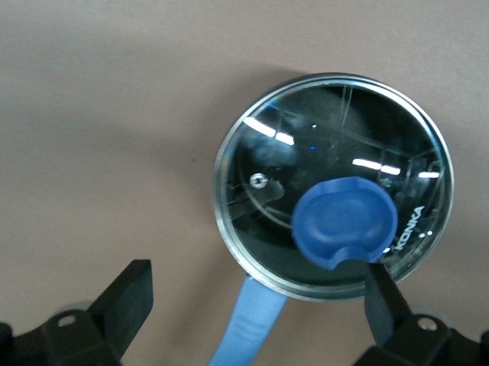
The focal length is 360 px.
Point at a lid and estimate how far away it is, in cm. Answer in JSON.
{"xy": [323, 127], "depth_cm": 30.1}
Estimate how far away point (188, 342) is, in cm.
39.1
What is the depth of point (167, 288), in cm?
37.6
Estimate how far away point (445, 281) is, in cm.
37.5
